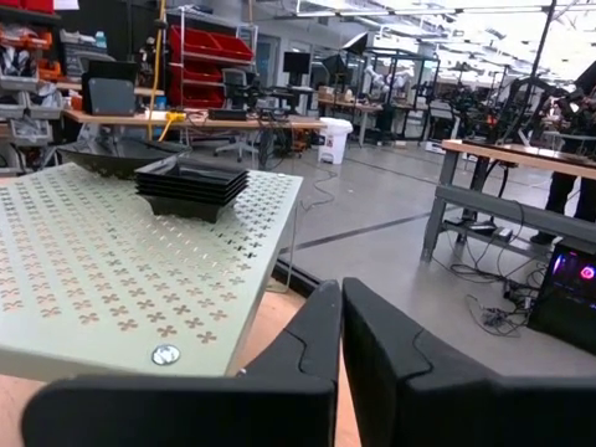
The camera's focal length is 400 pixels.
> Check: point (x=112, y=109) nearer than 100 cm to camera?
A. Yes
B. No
B
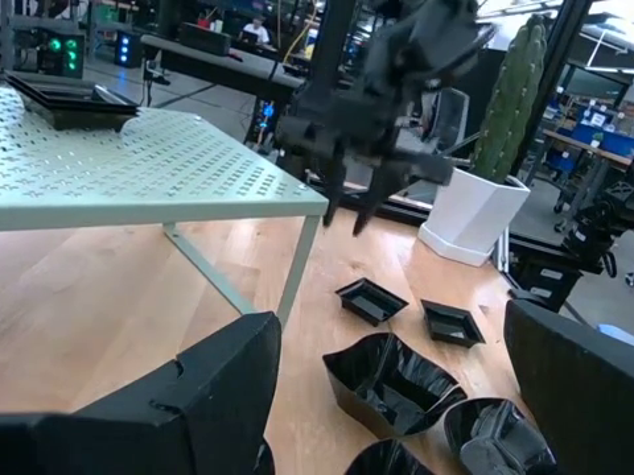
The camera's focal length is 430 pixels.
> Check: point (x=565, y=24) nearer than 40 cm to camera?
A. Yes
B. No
B
